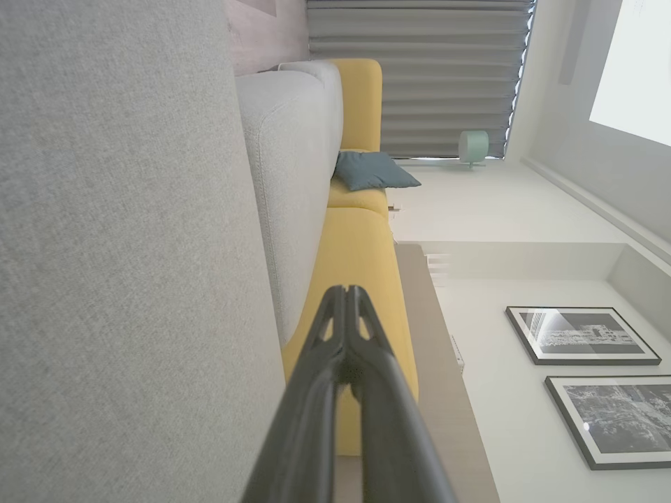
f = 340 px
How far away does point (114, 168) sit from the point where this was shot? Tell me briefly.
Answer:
Close to 18.3 centimetres.
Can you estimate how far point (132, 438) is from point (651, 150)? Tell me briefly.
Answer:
roughly 307.7 centimetres
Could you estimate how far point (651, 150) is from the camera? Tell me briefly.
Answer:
It's roughly 217.4 centimetres from the lens.
